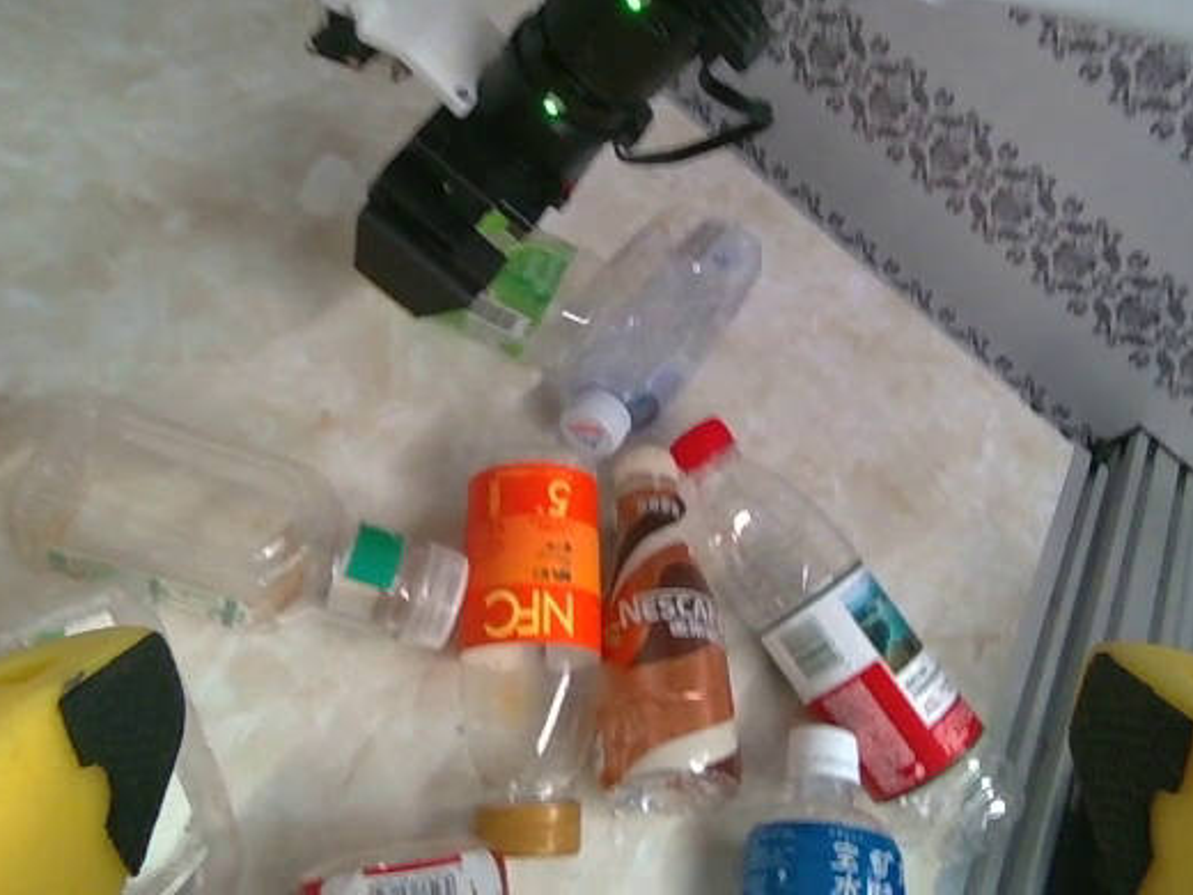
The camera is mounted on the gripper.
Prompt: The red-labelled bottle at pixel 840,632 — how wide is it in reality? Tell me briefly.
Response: Roughly 6.1 cm.

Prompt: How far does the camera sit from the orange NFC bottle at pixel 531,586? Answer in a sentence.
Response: Its depth is about 35.7 cm.

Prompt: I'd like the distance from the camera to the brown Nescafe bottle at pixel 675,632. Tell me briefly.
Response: Looks like 37.3 cm.

